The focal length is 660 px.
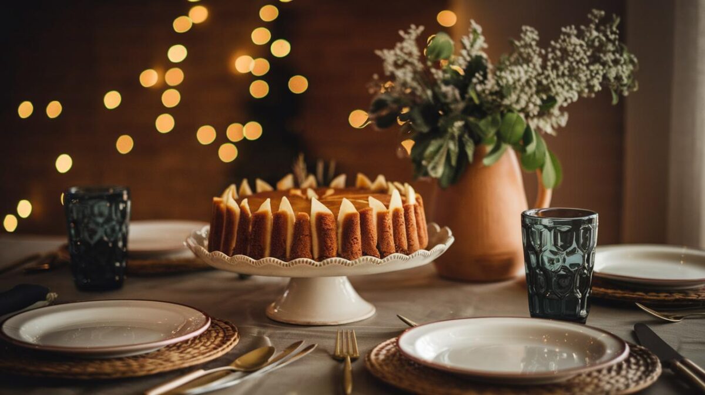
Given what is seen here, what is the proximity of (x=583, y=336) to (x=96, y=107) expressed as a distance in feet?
11.0

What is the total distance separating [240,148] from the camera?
11.5 feet

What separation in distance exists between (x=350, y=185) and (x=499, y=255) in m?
1.93

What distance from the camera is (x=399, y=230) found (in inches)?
47.8

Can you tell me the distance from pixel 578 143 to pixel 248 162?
169 cm

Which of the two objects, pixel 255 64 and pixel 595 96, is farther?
pixel 255 64

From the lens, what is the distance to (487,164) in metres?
1.40

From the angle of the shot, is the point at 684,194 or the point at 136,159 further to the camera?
the point at 136,159

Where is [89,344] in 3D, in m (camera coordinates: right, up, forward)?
(-0.36, -0.20, 0.91)

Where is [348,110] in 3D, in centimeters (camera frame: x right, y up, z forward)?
(-2, 45, 338)

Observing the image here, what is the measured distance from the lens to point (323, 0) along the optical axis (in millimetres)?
3348

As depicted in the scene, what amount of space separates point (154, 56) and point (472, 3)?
175 cm

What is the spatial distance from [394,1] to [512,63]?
1942mm

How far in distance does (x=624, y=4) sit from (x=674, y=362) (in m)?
1.95

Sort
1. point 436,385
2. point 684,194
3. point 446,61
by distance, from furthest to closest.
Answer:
point 684,194 > point 446,61 > point 436,385

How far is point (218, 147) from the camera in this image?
11.7 ft

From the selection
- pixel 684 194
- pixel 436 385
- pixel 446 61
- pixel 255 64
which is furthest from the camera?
pixel 255 64

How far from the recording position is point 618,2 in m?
2.44

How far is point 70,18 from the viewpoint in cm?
361

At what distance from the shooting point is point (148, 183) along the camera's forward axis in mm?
3660

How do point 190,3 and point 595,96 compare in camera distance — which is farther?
point 190,3

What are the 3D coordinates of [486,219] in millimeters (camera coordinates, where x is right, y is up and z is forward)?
(295, -48, 1462)

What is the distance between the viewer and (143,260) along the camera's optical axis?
1595 millimetres
